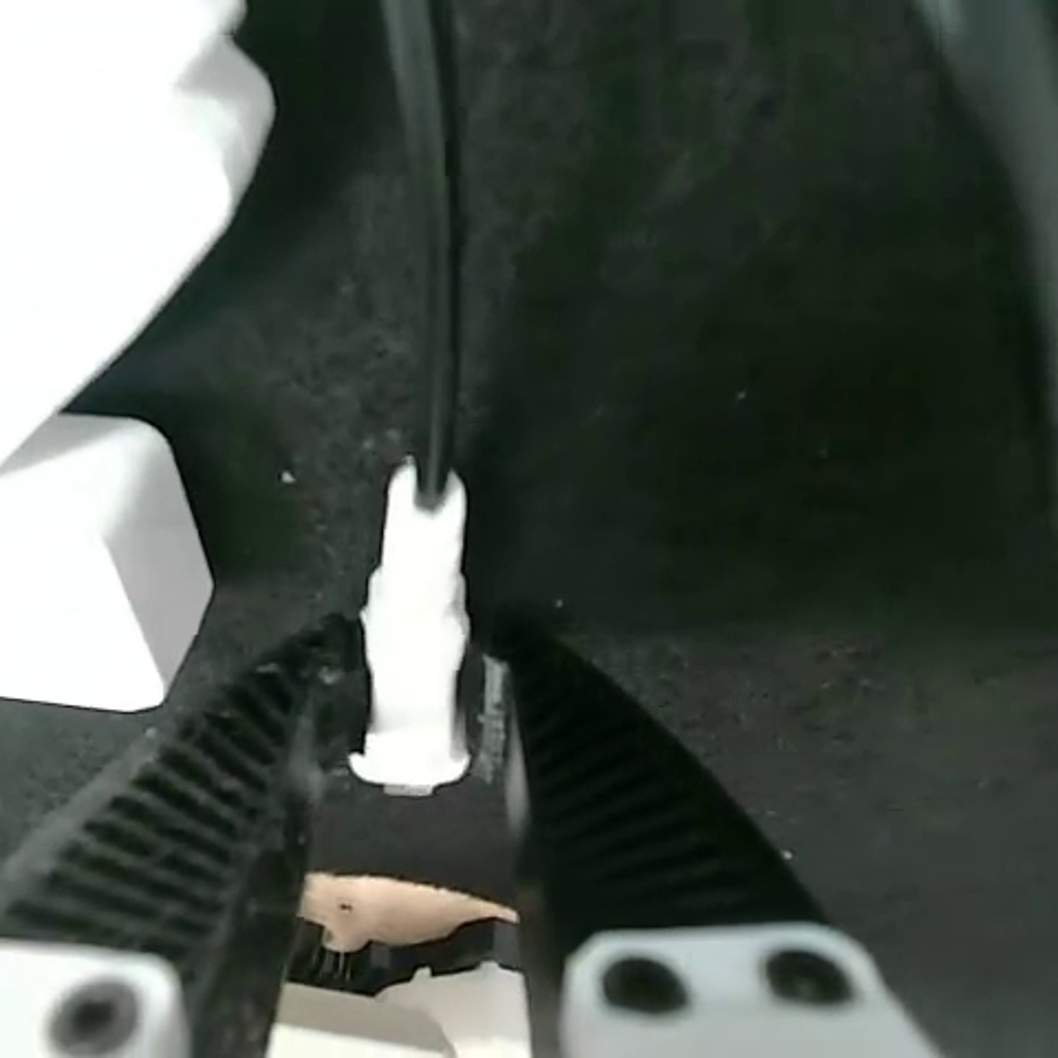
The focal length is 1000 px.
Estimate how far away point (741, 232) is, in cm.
9.1
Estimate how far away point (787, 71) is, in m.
0.081
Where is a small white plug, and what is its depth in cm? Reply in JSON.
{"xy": [413, 629], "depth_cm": 11.7}
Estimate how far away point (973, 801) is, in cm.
14.3
